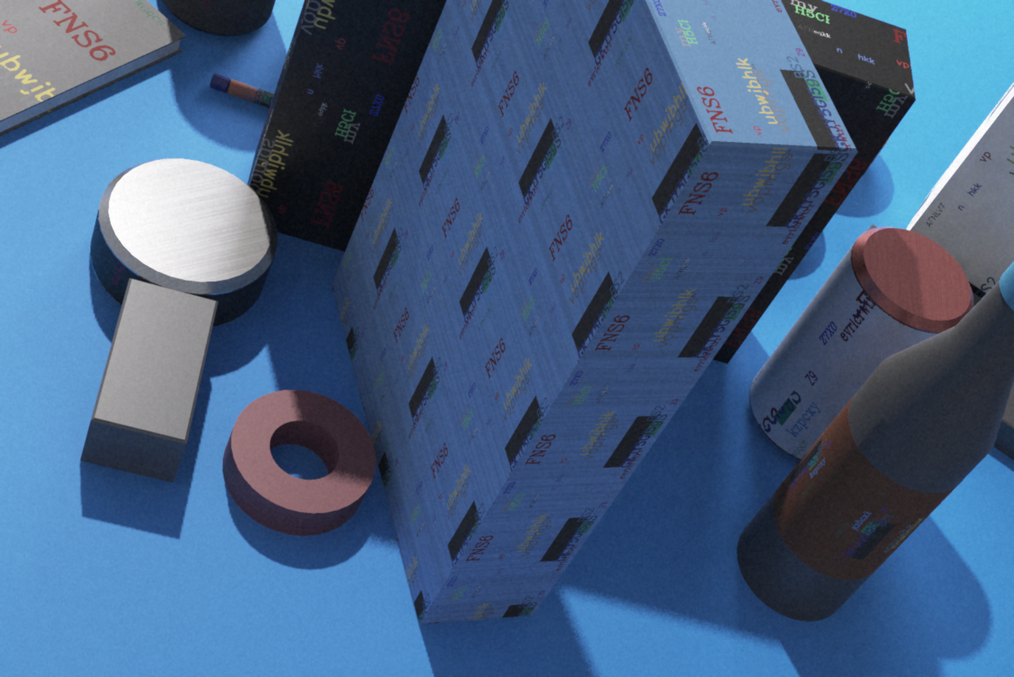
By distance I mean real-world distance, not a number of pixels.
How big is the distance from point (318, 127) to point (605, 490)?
9.35 inches

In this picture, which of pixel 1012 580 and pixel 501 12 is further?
pixel 1012 580

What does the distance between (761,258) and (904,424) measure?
17.0 cm

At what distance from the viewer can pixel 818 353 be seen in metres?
0.831

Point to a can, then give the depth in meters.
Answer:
(856, 331), 0.808 meters

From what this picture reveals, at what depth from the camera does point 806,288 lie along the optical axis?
96.6 centimetres

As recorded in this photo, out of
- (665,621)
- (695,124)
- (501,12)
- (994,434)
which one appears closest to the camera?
(695,124)

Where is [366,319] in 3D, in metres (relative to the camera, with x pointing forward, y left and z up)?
(0.798, 0.067, 0.009)

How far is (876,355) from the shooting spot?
80.9 cm

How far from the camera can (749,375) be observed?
2.971 feet

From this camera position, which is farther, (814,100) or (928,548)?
(928,548)

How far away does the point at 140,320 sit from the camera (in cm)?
74.9

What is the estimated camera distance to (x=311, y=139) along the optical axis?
31.66 inches

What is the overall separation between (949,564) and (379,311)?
328mm

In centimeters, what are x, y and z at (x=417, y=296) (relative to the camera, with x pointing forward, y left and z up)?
(73.8, 3.9, 1.8)

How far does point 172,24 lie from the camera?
905 millimetres

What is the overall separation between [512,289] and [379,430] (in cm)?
16.0

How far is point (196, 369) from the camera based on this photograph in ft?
2.438
